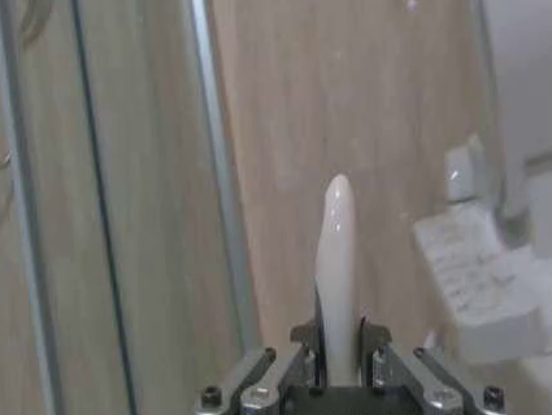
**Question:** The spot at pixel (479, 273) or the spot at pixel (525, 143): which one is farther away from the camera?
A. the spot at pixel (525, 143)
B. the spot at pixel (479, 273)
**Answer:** A. the spot at pixel (525, 143)

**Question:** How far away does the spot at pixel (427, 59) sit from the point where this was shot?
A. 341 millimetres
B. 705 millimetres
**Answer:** B. 705 millimetres

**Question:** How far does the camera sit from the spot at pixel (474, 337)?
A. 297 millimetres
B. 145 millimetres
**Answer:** A. 297 millimetres

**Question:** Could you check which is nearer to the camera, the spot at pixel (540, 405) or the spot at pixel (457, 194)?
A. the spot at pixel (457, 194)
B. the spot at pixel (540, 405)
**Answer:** B. the spot at pixel (540, 405)

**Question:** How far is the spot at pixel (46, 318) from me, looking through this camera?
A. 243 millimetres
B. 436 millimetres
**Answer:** B. 436 millimetres

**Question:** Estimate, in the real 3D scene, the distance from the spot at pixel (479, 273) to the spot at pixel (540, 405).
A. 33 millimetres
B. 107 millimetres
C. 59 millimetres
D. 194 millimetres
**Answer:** B. 107 millimetres

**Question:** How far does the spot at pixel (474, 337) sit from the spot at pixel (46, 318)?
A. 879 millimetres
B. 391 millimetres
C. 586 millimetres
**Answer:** B. 391 millimetres

